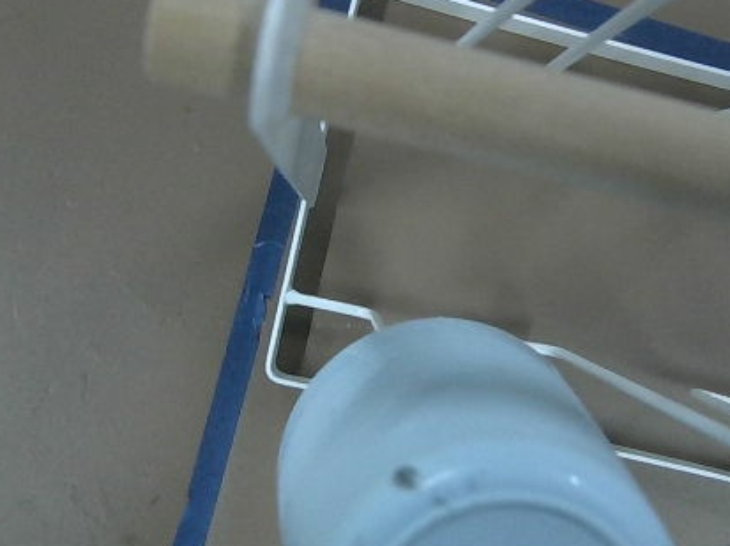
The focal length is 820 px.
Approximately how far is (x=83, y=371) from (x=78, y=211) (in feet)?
0.169

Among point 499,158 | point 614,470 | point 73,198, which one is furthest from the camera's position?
point 73,198

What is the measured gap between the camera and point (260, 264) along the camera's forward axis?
0.267 metres

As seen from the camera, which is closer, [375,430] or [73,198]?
[375,430]

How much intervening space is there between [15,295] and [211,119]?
3.30 inches

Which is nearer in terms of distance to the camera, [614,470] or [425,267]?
[614,470]

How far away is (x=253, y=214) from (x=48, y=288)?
69mm

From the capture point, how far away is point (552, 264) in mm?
269

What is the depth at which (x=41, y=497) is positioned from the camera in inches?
10.56

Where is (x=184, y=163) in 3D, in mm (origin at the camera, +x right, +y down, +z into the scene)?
(-57, -35, 266)

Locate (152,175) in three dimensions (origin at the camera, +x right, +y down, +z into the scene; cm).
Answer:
(-6.8, -3.1, 26.6)

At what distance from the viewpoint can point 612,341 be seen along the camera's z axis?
0.270 meters

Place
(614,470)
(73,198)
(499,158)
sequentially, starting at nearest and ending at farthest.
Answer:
1. (499,158)
2. (614,470)
3. (73,198)

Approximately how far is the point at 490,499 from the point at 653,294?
7.05 inches

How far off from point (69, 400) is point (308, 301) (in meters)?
0.083

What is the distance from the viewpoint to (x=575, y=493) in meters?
0.112

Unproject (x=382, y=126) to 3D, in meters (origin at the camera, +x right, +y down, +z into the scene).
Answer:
(0.002, -0.017, 0.098)

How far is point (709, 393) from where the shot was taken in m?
0.270

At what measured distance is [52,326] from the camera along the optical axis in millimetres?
267

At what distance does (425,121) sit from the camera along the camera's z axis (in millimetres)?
96

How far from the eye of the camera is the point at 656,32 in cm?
26.7

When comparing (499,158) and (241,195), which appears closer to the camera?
(499,158)

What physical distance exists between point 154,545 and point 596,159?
8.77 inches
